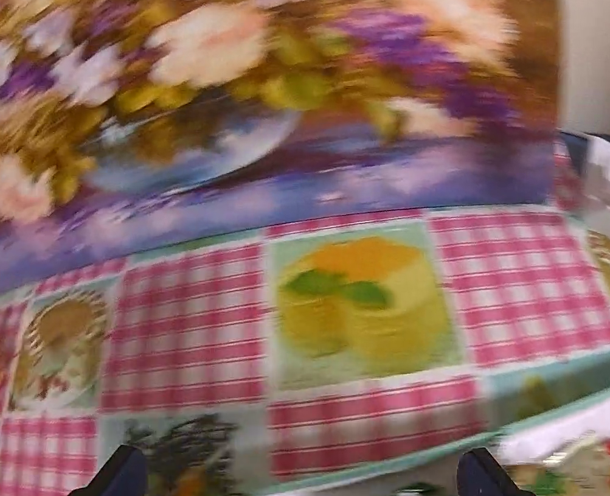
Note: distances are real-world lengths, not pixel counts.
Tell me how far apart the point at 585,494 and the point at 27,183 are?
43.0 cm

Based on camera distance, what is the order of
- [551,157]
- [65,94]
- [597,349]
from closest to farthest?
[597,349] < [65,94] < [551,157]

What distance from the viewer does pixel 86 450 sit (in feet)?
0.626

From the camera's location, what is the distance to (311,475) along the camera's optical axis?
0.167 meters

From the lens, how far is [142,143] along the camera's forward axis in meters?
0.243

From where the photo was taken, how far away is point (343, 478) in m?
0.145

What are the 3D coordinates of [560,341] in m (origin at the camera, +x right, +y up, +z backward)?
(0.160, -0.048, -0.189)

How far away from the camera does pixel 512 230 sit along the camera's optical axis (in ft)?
0.824

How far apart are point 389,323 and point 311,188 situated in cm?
11.1

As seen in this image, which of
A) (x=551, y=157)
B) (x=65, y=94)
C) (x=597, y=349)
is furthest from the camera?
(x=551, y=157)

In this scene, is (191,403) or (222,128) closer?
(191,403)

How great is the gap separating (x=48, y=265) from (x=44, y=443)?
0.171m

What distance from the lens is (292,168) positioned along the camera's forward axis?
0.851 feet

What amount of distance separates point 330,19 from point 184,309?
21.6cm

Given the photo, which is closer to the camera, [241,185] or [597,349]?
[597,349]

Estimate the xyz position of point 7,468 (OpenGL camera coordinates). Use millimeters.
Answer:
(-239, -155, -185)

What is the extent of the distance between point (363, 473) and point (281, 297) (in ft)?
0.413

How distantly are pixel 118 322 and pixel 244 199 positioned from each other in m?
0.132

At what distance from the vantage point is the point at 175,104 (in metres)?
0.230

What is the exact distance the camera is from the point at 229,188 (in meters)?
0.266

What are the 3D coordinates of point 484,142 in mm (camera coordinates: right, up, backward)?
(126, 83, -242)

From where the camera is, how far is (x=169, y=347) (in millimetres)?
232

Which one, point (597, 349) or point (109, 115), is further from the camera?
point (109, 115)
